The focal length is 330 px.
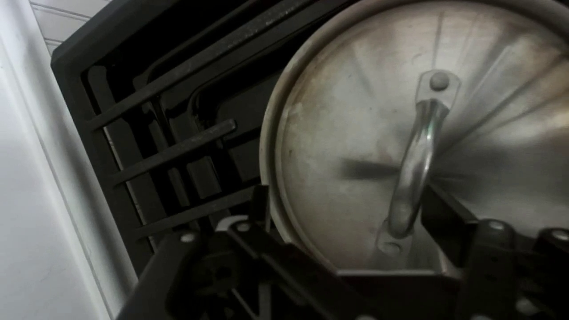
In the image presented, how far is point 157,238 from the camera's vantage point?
0.286 meters

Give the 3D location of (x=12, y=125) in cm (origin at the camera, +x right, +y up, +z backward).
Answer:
(-27.8, 3.7, -33.1)

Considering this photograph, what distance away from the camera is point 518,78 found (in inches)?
6.17

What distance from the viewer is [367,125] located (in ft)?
0.600

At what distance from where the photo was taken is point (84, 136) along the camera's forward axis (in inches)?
11.33

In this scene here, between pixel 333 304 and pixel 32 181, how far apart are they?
37.4 centimetres

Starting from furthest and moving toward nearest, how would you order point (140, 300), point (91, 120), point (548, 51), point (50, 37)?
1. point (50, 37)
2. point (91, 120)
3. point (548, 51)
4. point (140, 300)

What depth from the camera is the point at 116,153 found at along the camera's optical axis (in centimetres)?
29.2

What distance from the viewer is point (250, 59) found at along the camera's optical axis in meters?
0.258

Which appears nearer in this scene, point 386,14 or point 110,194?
point 386,14

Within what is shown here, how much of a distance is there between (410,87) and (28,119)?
376mm

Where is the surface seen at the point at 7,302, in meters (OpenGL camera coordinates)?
(-0.250, -0.125, -0.293)

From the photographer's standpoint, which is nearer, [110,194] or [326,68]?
[326,68]

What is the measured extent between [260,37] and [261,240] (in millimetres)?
176

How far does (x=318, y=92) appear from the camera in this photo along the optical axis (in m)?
0.195

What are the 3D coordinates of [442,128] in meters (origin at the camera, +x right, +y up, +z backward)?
(0.080, 0.017, -0.169)

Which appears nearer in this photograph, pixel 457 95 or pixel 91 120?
pixel 457 95

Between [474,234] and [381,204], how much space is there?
2.67 inches

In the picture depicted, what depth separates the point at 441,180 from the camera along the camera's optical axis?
0.172 metres

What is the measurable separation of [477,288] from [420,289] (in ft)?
0.049

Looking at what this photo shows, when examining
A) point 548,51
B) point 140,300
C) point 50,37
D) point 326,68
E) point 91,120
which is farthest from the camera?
point 50,37

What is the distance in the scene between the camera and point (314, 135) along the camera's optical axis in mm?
197

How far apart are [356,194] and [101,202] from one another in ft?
0.987
